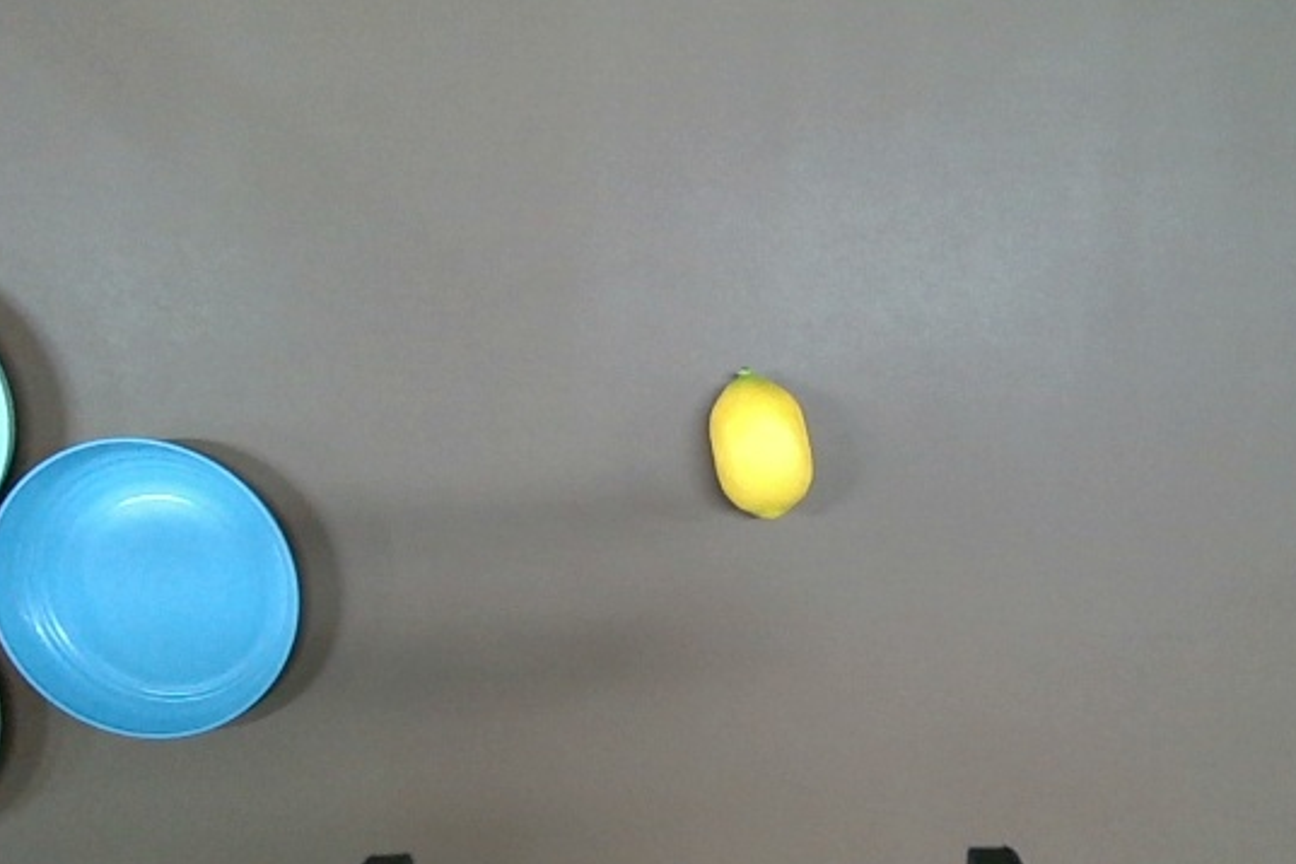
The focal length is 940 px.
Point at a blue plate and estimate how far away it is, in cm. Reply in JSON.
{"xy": [141, 585], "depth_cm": 61.3}
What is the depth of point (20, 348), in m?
0.59
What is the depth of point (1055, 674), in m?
0.64
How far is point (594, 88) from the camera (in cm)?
57.5
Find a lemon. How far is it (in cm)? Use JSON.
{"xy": [759, 433], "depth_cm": 55.5}
